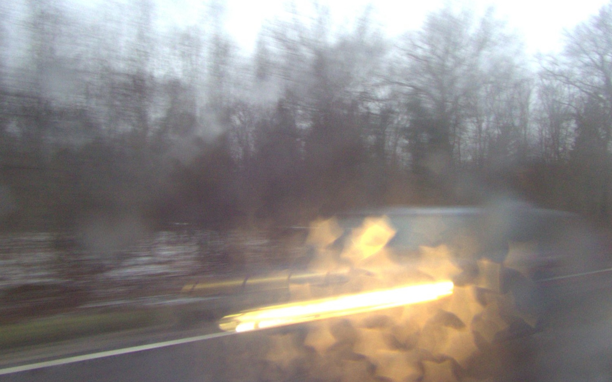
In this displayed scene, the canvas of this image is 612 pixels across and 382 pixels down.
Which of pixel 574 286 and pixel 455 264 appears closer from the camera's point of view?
pixel 455 264

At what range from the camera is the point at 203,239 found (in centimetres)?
1169

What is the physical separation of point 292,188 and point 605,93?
2690 centimetres

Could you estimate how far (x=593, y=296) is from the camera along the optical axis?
4.99 m

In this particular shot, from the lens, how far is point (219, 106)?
12.5 m

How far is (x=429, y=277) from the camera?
4068 millimetres

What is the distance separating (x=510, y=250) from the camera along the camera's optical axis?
4280 millimetres

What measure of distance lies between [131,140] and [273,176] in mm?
5004

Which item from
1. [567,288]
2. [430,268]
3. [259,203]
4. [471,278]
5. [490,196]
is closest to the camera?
[471,278]

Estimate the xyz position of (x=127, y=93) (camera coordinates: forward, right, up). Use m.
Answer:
(9.28, -4.27, 2.23)

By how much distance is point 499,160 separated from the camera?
23.1 metres

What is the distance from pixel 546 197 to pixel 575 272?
61.1ft

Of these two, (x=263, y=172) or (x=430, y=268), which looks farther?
(x=263, y=172)

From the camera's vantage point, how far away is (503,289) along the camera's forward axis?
3930 mm

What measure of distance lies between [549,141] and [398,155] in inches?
499

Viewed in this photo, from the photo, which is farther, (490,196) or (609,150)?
(609,150)

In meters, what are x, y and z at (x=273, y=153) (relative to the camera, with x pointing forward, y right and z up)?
(11.68, -0.96, 1.07)

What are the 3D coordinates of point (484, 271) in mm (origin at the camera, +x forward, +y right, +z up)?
(3958, 1694, -745)

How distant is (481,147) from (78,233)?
16718 mm

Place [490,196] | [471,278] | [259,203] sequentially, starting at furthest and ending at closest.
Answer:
[490,196]
[259,203]
[471,278]

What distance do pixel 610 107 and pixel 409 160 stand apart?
643 inches

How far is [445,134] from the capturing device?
66.7 ft

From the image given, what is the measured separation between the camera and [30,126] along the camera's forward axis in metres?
9.24
